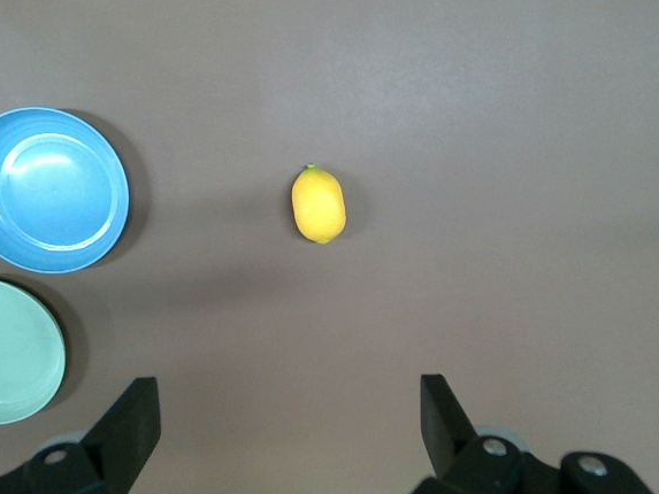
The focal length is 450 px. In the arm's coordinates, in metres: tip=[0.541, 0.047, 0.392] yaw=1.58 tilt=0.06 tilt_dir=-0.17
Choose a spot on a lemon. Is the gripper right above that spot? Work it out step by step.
Lemon: at (319, 206)
Going straight down, the gripper lands at: (310, 221)
Gap right in the image ≈ 0.009 m
Gap up in the image ≈ 0.018 m
Image right, in the arm's axes = (cos(yaw), sin(yaw)) = (cos(1.58), sin(1.58)) = (-0.009, 1.000)
Image up, in the arm's axes = (-sin(yaw), cos(yaw)) = (-1.000, -0.009)
Move = gap right * image right + gap up * image up = 0.009 * (-0.009, 1.000) + 0.018 * (-1.000, -0.009) = (-0.018, 0.009) m
Target = tip + move = (0.541, 0.047) + (-0.018, 0.009) = (0.523, 0.056) m
Distance to move = sqrt((-0.018)^2 + 0.009^2) = 0.02012 m
Lined up (within 0.02 m)? 0.02012 >= 0.02, so no
